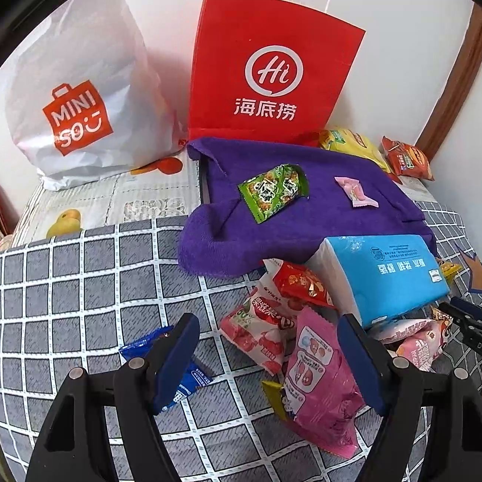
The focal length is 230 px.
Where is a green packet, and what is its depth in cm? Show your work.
Pixel: (272, 190)
Edges: (246, 205), (304, 173)
Span in the image = √((304 - 246)² + (205 - 173)²) = 66 px
True span ≈ 8.3 cm
Distance from the camera = focal length × true span / span in the image = 230 × 8.3 / 66 = 28.9 cm
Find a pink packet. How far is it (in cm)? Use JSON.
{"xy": [317, 374], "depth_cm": 13.0}
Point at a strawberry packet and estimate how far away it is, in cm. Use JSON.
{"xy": [260, 323], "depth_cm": 17.6}
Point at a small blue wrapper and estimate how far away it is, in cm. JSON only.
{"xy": [198, 377], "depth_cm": 15.1}
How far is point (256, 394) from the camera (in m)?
0.16
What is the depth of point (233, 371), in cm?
16.8
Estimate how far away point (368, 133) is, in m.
0.52
